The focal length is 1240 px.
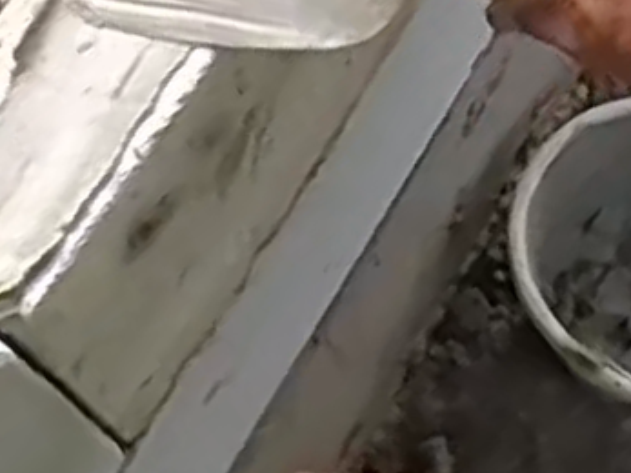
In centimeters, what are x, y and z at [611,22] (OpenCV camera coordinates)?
(12.2, -8.8, 50.5)

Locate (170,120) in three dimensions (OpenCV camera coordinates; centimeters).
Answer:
(-6.3, -5.0, 54.4)

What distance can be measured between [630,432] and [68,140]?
2.715ft

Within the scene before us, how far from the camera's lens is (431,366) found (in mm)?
1261

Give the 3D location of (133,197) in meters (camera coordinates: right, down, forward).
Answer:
(-0.079, -0.017, 0.545)

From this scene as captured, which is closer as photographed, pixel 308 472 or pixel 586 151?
pixel 308 472

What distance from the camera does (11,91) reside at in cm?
55.4

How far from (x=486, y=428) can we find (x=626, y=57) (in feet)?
2.553

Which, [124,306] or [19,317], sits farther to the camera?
[124,306]

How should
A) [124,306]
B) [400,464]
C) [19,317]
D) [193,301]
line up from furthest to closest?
1. [400,464]
2. [193,301]
3. [124,306]
4. [19,317]

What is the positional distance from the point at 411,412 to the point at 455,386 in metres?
0.051

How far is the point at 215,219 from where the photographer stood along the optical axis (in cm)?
64.4

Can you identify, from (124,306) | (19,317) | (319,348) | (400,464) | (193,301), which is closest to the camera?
(19,317)

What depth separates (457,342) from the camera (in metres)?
1.265

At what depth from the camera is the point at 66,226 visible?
0.527 meters

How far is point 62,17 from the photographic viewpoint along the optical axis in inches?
22.18

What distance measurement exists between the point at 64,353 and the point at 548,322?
58.3 centimetres

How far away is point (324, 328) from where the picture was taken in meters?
0.949

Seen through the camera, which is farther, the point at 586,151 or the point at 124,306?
the point at 586,151

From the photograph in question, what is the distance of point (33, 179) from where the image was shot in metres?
0.538

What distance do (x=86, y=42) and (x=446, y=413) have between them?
0.767 meters

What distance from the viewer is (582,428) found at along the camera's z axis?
4.020ft

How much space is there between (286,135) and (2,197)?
7.33 inches
